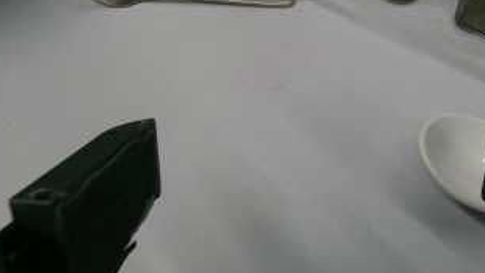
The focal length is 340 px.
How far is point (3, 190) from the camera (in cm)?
17.4
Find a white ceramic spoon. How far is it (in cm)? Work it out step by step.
Pixel: (457, 134)
Endpoints: (455, 197), (458, 115)
Apparent size = √((458 - 455)² + (197 - 115)²) = 82 px
True size ≈ 3.4 cm
Distance = focal length × true size / apparent size = 340 × 3.4 / 82 = 14.1 cm
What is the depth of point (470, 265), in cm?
12.1
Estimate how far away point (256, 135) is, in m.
0.172
